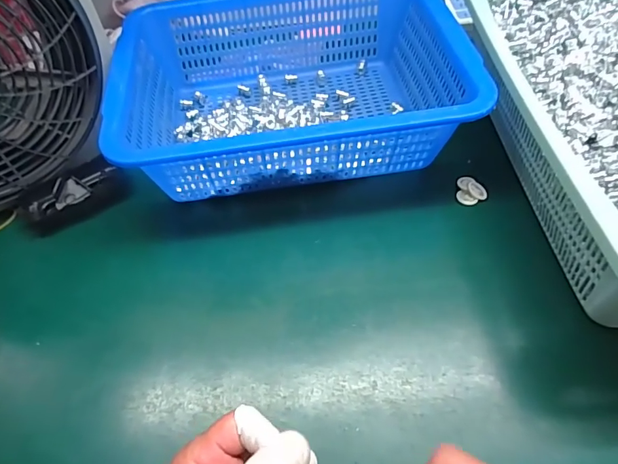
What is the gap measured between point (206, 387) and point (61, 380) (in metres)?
0.122

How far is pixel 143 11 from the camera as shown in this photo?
486 millimetres

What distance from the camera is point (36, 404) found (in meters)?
0.334

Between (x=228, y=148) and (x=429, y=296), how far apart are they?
0.712 feet

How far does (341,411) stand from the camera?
333 mm

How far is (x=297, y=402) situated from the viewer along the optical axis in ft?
1.108

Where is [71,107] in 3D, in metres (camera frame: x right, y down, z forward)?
(-0.266, -0.140, 0.467)

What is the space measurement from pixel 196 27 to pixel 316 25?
0.151m

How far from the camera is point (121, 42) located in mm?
441

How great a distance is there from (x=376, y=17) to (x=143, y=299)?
433mm

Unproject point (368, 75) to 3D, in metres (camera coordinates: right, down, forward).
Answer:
(0.078, -0.205, 0.568)

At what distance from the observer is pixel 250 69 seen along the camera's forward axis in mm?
560

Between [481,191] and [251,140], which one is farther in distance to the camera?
[481,191]

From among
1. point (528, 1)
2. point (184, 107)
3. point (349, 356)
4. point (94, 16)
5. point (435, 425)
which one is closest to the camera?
point (435, 425)

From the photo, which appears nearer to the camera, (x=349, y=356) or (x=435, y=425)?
(x=435, y=425)

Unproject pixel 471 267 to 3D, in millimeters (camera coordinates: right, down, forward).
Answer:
(148, 32, 407)

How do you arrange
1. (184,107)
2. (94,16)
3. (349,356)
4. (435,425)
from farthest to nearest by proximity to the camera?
(184,107), (94,16), (349,356), (435,425)

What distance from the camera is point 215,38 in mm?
534

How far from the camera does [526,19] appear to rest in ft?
1.448

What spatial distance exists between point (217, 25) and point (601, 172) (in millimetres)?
435

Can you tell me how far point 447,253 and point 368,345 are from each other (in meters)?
0.123

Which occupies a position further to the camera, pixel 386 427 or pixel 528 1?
pixel 528 1

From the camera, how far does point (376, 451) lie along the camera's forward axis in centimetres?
31.6
